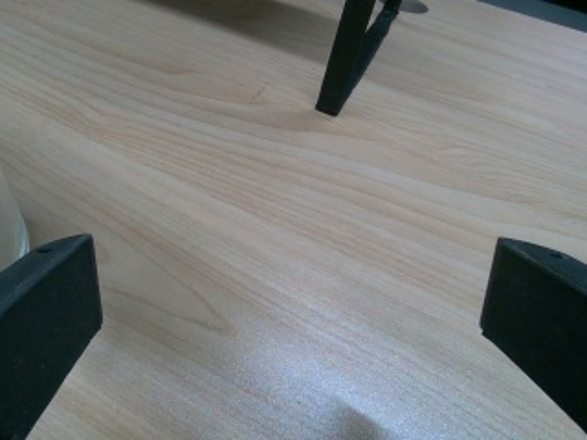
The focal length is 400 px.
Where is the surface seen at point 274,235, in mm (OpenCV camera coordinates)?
(-7, 5, 139)

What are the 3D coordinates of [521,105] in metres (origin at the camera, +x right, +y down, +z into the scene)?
(0.139, -0.070, 0.258)

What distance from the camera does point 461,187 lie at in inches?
7.20

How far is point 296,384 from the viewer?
0.346 feet

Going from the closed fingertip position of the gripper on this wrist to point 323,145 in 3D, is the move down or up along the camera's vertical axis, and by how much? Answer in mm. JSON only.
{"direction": "up", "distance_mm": 40}

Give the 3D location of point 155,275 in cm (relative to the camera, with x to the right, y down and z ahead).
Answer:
(-4.2, 1.7, 11.7)

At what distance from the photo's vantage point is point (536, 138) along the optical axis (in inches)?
9.10

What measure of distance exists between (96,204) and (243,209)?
5.1 centimetres

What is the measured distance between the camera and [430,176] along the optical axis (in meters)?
0.18

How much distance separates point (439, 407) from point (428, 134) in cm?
13.9

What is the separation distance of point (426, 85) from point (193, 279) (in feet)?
0.65

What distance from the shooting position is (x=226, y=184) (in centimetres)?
15.1

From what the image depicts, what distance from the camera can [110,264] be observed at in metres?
0.12

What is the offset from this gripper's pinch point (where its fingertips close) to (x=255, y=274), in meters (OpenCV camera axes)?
(-0.010, 0.011, 0.013)

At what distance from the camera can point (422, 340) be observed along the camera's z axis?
12.4 cm

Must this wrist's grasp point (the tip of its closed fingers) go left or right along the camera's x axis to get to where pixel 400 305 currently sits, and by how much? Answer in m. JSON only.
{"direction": "right", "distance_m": 0.036}

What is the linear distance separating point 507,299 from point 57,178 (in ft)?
0.46

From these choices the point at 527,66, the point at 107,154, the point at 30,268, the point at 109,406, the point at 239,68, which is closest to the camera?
the point at 30,268

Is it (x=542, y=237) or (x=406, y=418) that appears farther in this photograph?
(x=542, y=237)

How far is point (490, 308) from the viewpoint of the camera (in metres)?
0.09

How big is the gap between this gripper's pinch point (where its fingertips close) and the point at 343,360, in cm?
3.7

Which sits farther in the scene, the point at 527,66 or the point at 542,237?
the point at 527,66

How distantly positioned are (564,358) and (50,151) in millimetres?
163

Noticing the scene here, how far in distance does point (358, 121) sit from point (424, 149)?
3.4cm

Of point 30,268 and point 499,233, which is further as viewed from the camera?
point 499,233

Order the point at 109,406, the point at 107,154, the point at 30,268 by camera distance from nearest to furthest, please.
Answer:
the point at 30,268, the point at 109,406, the point at 107,154

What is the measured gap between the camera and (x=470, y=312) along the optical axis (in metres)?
0.14
